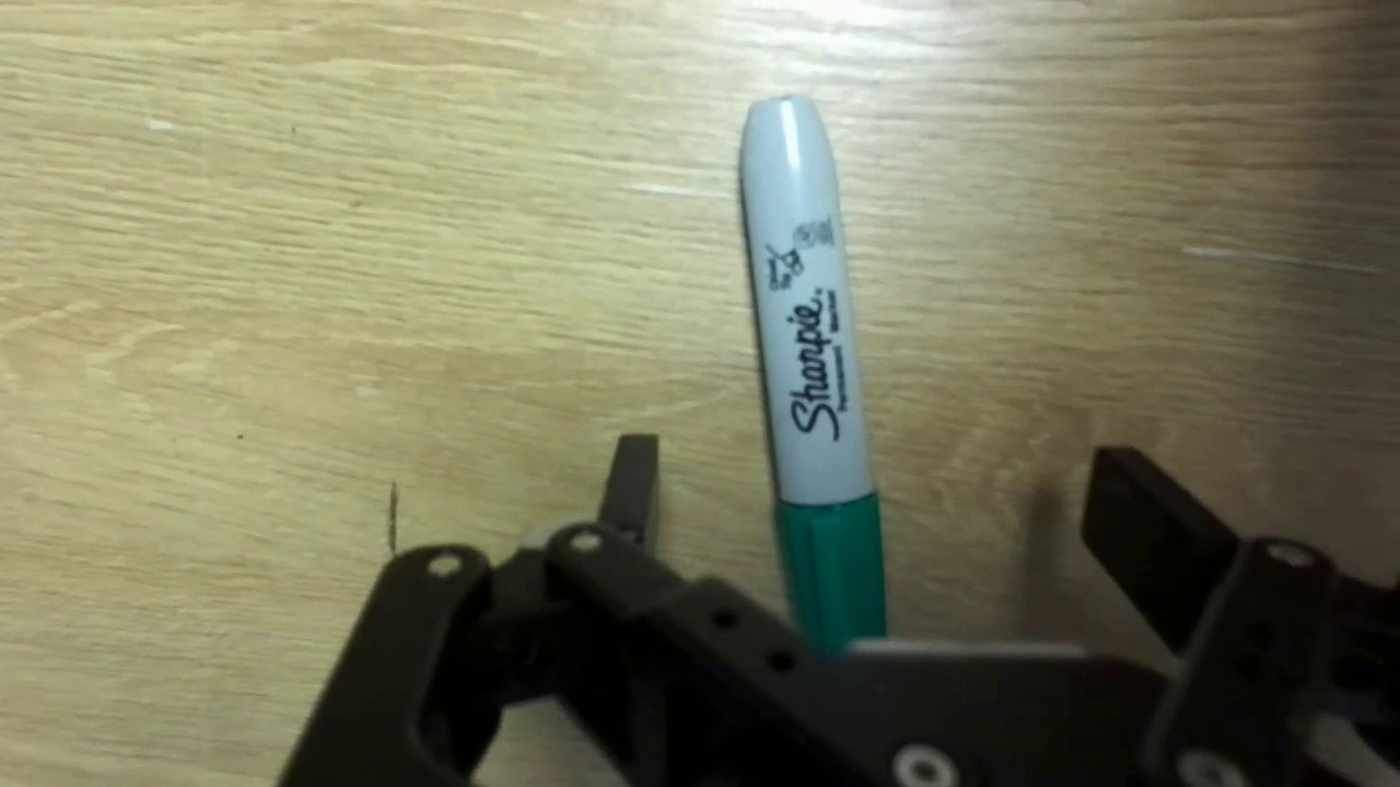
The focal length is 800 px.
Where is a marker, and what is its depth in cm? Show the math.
Position in the image: (828, 504)
Opposite edges: (764, 377), (857, 367)
Apparent size = √((857 - 764)² + (377 - 367)²) = 94 px
Physical size ≈ 2.1 cm
Distance from the camera = focal length × physical size / apparent size = 800 × 2.1 / 94 = 17.9 cm
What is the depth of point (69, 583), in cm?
21.7
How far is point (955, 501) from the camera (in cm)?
19.9
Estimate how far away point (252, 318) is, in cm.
19.9
